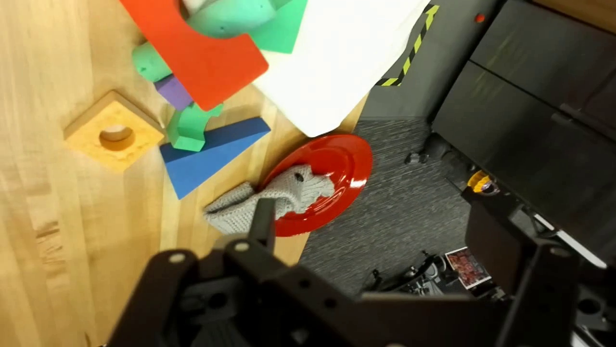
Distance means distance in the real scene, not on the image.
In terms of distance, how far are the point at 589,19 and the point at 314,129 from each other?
7.441 ft

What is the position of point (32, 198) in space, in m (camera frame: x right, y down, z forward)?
(-0.338, 0.030, 0.432)

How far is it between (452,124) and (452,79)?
0.33m

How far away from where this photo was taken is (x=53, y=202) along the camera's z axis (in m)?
0.45

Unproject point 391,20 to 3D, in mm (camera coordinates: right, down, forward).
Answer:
(105, -193, 443)

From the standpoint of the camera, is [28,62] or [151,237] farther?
[151,237]

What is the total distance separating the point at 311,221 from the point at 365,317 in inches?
26.69

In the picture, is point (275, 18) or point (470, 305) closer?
point (470, 305)

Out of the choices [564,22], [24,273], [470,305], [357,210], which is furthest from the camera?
[357,210]

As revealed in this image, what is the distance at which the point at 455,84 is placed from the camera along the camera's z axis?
263.6 cm

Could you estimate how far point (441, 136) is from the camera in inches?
114.86

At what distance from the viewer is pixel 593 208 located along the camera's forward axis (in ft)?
6.51

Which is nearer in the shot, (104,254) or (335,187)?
(104,254)

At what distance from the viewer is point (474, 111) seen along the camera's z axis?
254.4cm

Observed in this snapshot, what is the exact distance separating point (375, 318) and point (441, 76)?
275.4 centimetres

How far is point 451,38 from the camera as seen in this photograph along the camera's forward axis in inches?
92.68

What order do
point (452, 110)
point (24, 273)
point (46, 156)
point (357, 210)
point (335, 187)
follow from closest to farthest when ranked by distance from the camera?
1. point (46, 156)
2. point (24, 273)
3. point (335, 187)
4. point (452, 110)
5. point (357, 210)

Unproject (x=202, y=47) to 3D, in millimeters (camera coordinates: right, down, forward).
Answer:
(-96, -114, 319)

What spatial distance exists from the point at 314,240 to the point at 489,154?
157.3cm

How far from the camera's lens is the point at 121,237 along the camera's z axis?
550 millimetres

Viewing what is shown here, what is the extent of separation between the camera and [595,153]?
1.95m

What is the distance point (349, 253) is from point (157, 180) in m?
3.38

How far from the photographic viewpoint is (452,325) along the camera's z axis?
8.6cm
